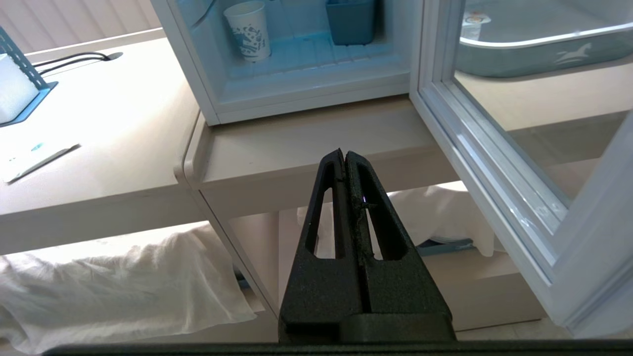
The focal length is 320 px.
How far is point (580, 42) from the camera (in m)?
0.51
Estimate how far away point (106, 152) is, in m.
0.57
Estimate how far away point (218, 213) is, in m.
0.55
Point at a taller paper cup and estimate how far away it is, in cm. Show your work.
Position in the image: (245, 15)
Endpoints: (233, 33), (266, 29)
Apparent size = √((266 − 233)² + (33 − 29)²) = 33 px
Real size ≈ 6.0 cm
Depth = focal length × real size ÷ apparent size = 320 × 6.0 ÷ 33 = 58.2 cm
